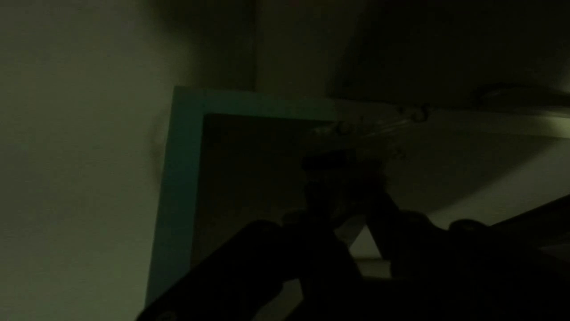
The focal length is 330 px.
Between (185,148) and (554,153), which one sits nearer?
(185,148)

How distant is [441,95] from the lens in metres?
0.15

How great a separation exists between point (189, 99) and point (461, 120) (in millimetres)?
129

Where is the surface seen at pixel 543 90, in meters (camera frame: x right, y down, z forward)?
(0.122, -0.034, 0.155)

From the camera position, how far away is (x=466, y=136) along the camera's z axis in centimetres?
16.4

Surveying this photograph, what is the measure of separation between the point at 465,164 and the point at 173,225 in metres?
0.17

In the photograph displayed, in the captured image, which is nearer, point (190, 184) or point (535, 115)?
point (190, 184)

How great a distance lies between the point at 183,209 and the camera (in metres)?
0.12

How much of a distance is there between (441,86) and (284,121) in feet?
0.24

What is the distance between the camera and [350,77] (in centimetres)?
14.1

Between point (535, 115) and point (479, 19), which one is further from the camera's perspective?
point (535, 115)

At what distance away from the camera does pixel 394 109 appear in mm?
154

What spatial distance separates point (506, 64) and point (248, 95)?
0.11 meters

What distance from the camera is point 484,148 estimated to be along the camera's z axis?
0.584 ft

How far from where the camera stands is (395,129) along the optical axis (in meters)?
0.15

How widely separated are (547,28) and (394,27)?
5.9 centimetres

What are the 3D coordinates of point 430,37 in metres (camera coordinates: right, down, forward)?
(0.054, -0.047, 0.123)

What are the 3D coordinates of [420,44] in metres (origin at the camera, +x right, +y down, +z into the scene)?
(0.052, -0.046, 0.127)

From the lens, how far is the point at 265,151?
0.527 feet

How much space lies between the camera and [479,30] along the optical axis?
4.79 inches
